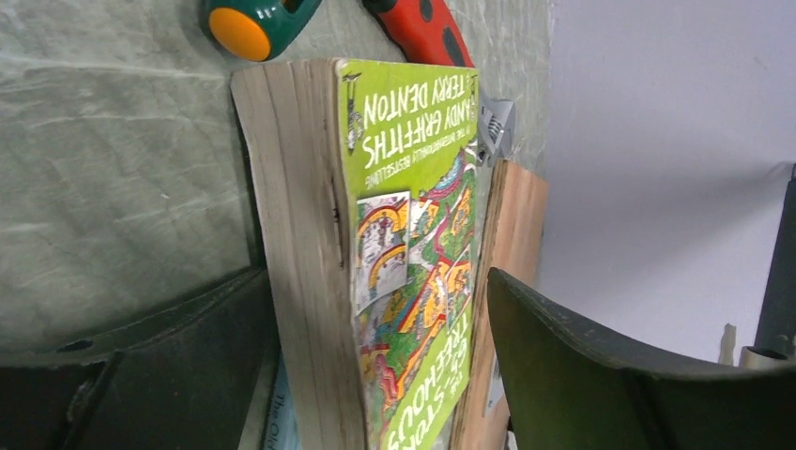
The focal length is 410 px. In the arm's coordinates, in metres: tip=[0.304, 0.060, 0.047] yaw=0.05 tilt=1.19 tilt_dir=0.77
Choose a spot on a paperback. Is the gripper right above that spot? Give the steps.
Paperback: at (404, 216)
Spot straight below the gripper: (380, 274)
Error right in the image ≈ 0.014 m
Error up in the image ≈ 0.019 m
Image right, in the arm's axes = (cos(yaw), sin(yaw)) = (cos(0.05), sin(0.05)) = (0.999, 0.050)
Image up, in the arm's axes = (-sin(yaw), cos(yaw)) = (-0.050, 0.999)
Move = error right * image right + error up * image up = 0.014 * (0.999, 0.050) + 0.019 * (-0.050, 0.999) = (0.013, 0.020) m
New position = tip + move = (0.304, 0.060) + (0.013, 0.020) = (0.317, 0.080) m
Distance to move = sqrt(0.013^2 + 0.020^2) = 0.024 m
Lined up (within 0.02 m)? 0.024 >= 0.02, so no
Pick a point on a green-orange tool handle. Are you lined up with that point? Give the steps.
Green-orange tool handle: at (253, 19)
Spot straight below the gripper: (380, 274)
Error right in the image ≈ -0.040 m
Error up in the image ≈ 0.079 m
Image right, in the arm's axes = (cos(yaw), sin(yaw)) = (cos(0.05), sin(0.05)) = (0.999, 0.050)
Image up, in the arm's axes = (-sin(yaw), cos(yaw)) = (-0.050, 0.999)
Move = error right * image right + error up * image up = -0.040 * (0.999, 0.050) + 0.079 * (-0.050, 0.999) = (-0.044, 0.077) m
New position = tip + move = (0.304, 0.060) + (-0.044, 0.077) = (0.260, 0.137) m
Distance to move = sqrt((-0.044)^2 + 0.077^2) = 0.089 m
Lined up (within 0.02 m)? 0.089 >= 0.02, so no
